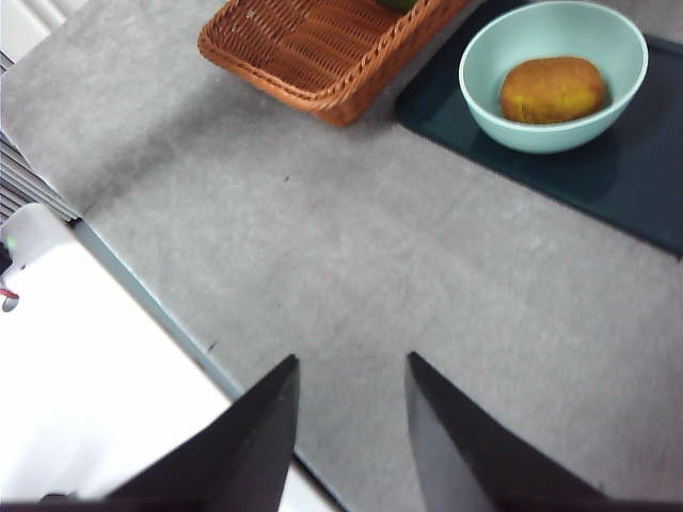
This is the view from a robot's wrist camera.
(1) For the gripper to line up with the teal-green bowl at column 534, row 32, what vertical move in the gripper's frame is needed? Use centimetres. Leave out the unit. Count down as positive.
Solution: -9.7
(2) Okay so which is closer to the fingers, the dark rectangular plate at column 630, row 160 or the wicker basket at column 308, row 44?
Solution: dark rectangular plate
(3) Is the teal-green bowl at column 534, row 32 beyond where the jaws end up after a 65 centimeters advance along their pointing direction? True or false?
Solution: False
(4) Vertically, in the gripper's view, how far is the brown-orange fruit at column 553, row 91 from the jaws' center line? Use centimetres. Leave out the unit. Positive means down.
Solution: -5.7
(5) Does the end effector have to travel left to line up with the teal-green bowl at column 534, row 32? True or false?
Solution: False
